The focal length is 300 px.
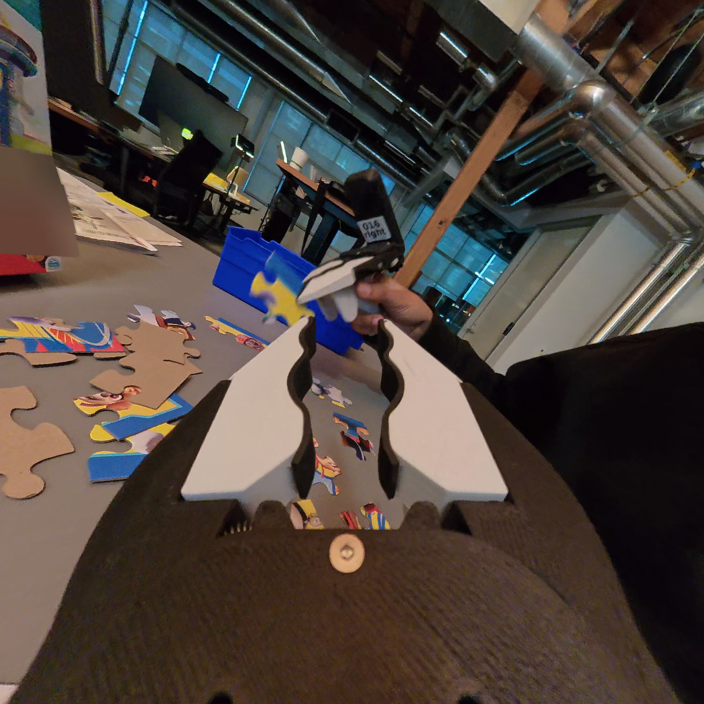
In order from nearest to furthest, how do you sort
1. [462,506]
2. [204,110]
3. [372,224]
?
[462,506] < [372,224] < [204,110]

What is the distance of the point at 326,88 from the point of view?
14.544ft

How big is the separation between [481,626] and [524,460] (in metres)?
0.04

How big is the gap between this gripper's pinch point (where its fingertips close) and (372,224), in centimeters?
25.8

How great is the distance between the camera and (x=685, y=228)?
92.19 inches

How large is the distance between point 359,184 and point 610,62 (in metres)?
3.59

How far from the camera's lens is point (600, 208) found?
2786 millimetres

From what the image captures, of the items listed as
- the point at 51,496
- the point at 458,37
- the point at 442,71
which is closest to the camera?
the point at 51,496

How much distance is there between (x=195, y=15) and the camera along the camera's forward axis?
453.8cm

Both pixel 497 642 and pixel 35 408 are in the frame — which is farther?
pixel 35 408

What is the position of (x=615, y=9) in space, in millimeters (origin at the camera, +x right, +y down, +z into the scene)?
(1702, -2210, 1905)

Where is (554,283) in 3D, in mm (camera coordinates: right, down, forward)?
(1937, -650, 2825)

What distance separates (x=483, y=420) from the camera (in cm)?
8.1

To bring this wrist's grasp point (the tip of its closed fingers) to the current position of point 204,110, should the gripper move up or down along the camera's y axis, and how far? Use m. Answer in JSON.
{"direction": "up", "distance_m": 3.603}

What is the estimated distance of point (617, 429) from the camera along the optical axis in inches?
10.89

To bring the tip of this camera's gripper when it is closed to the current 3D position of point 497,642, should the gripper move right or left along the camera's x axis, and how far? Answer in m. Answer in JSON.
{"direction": "right", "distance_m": 0.020}

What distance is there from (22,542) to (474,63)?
3.54m

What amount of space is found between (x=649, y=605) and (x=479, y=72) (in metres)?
3.42

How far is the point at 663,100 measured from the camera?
215.5 centimetres

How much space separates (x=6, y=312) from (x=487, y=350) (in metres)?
3.72

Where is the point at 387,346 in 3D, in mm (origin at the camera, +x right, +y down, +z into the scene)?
(14, -2, 116)

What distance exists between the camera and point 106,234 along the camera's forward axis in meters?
0.42

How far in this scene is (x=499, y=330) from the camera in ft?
11.17

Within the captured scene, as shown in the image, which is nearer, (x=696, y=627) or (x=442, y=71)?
(x=696, y=627)

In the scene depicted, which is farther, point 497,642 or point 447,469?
point 447,469

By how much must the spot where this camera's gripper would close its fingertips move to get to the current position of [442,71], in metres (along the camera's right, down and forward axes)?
(1.017, -3.144, 3.171)

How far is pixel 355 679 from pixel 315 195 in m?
1.79
